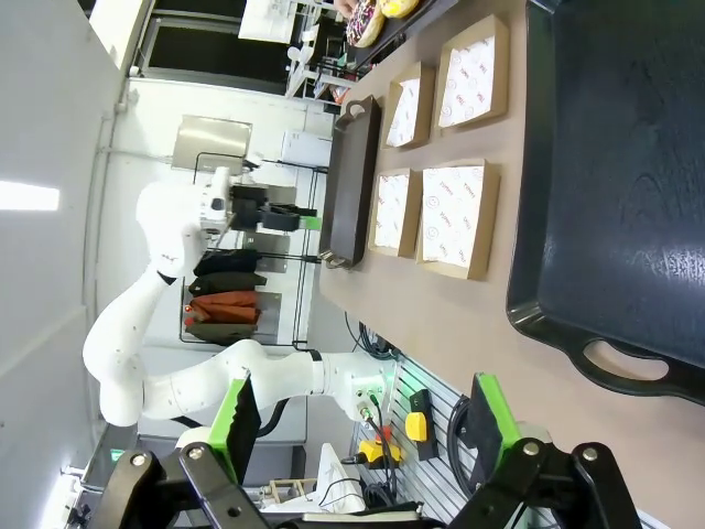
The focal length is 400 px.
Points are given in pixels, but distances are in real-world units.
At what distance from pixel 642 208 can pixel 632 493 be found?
235mm

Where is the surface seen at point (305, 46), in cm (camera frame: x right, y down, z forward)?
(-35.7, -170.1, 264.3)

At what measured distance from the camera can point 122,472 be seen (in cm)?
9.1

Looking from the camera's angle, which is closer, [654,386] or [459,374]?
[654,386]

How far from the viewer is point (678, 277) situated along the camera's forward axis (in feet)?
0.75

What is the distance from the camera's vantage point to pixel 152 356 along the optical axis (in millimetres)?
3907

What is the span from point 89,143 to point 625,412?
4028 mm

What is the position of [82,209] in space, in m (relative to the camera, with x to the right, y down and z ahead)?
(-2.516, -0.599, 3.078)

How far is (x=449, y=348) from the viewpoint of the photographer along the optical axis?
526 mm

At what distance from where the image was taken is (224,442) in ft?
0.35

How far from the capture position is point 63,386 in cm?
277.4

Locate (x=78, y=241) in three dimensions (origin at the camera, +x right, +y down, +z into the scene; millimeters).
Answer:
(-2558, -304, 3103)

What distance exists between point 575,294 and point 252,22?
3174mm

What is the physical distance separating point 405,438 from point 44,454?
3.04 m

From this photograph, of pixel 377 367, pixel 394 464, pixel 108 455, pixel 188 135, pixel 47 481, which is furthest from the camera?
pixel 188 135

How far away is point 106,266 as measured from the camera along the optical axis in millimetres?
3696

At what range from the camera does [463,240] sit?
0.49m

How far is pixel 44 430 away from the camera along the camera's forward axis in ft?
7.52

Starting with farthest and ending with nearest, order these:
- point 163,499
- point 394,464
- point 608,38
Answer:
point 394,464 → point 608,38 → point 163,499

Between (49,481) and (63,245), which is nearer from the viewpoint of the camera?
(49,481)

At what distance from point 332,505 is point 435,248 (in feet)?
2.80

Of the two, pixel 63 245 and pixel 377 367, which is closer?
pixel 377 367

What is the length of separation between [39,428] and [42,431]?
0.06 metres
